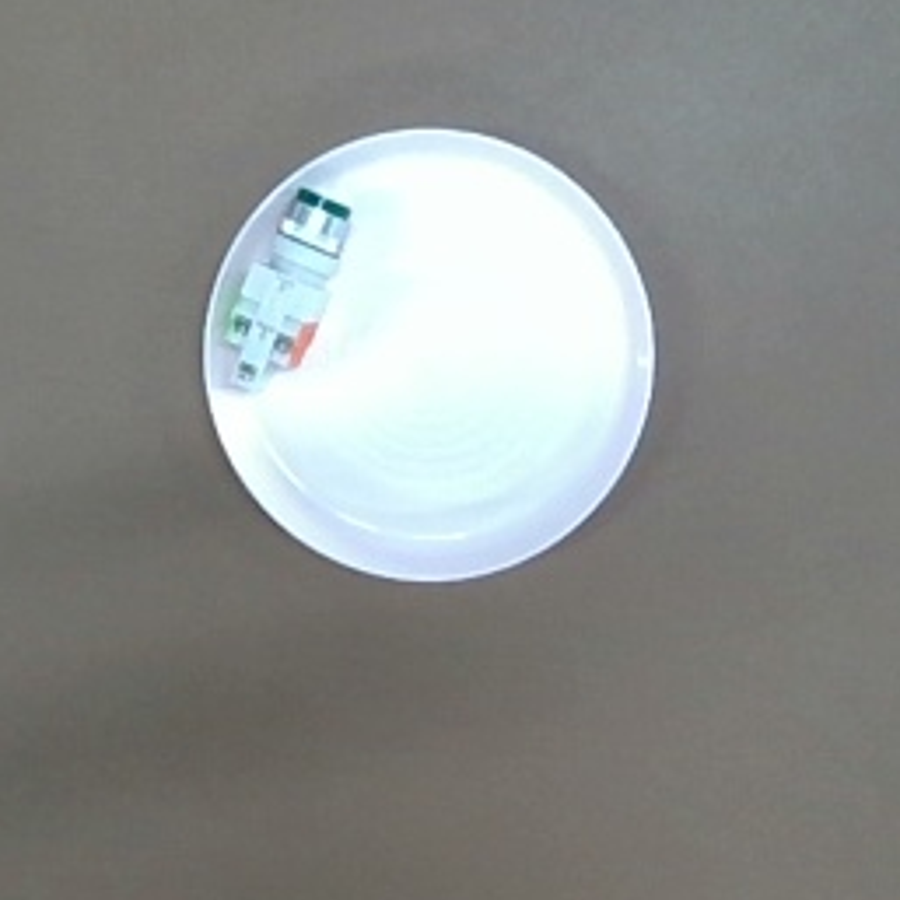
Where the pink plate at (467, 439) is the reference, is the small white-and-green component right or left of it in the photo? left
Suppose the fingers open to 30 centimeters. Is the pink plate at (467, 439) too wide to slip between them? no
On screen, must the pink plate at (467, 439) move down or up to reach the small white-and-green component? up
